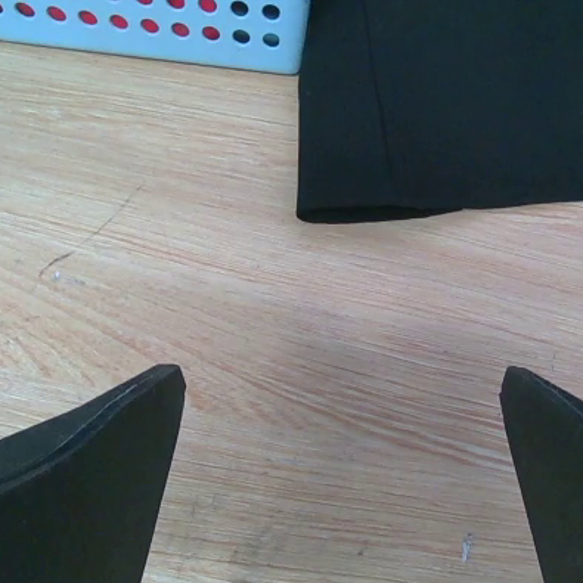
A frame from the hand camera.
Distance of the black cloth near (x=489, y=78) from the gripper fingertips? Roughly is fine. Reply in plain English. About 8 inches from the black cloth near (x=489, y=78).
Is the light blue perforated plastic basket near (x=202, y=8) within a radius of 5 inches around the gripper fingertips? No.
